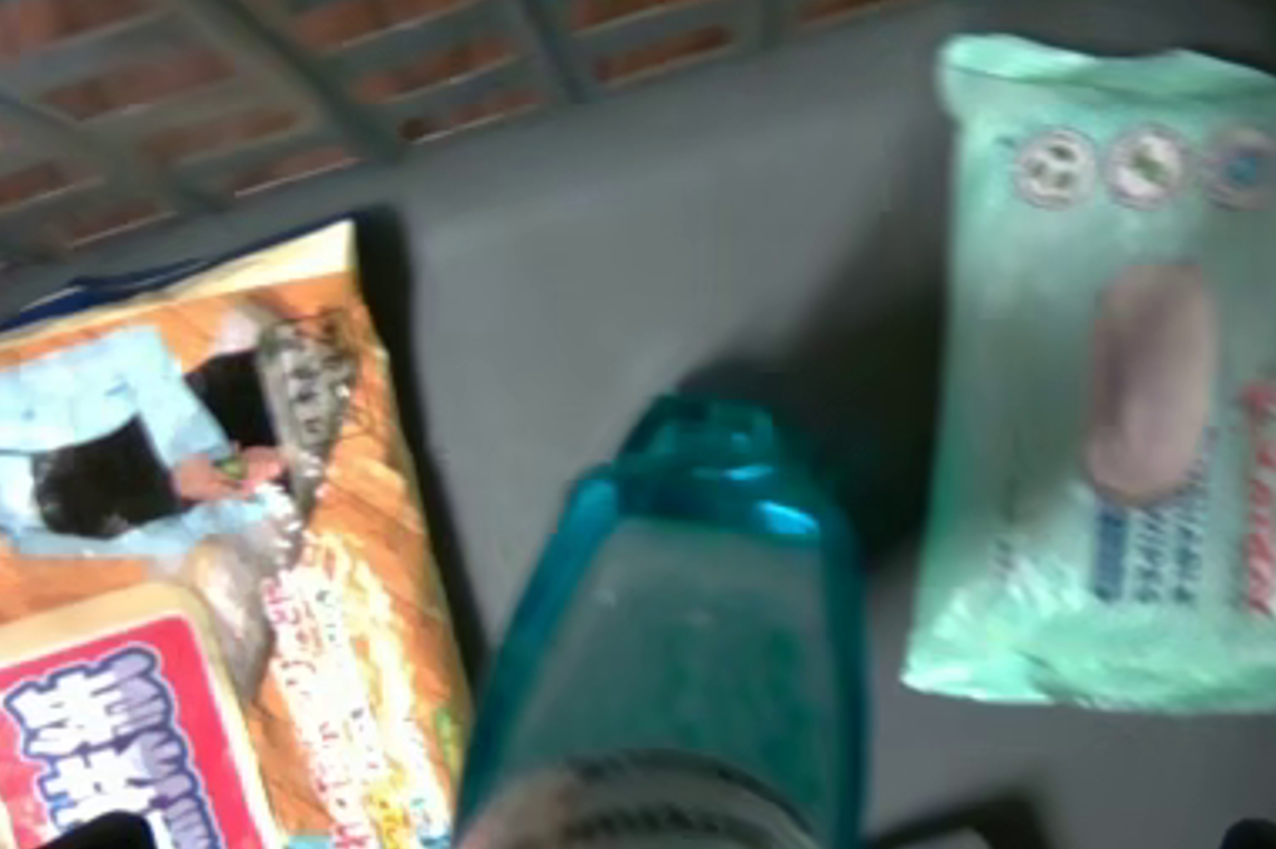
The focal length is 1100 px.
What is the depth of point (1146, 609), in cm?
19.7
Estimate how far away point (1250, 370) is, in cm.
18.8
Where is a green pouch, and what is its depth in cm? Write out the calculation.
Position in the image: (1160, 256)
Endpoints: (1135, 707), (1175, 54)
Apparent span = √((1175 − 1135)² + (707 − 54)²) = 654 px
Actual span ≈ 11.8 cm
Depth = focal length × actual span ÷ apparent span = 1100 × 11.8 ÷ 654 = 19.8 cm
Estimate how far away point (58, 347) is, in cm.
20.1
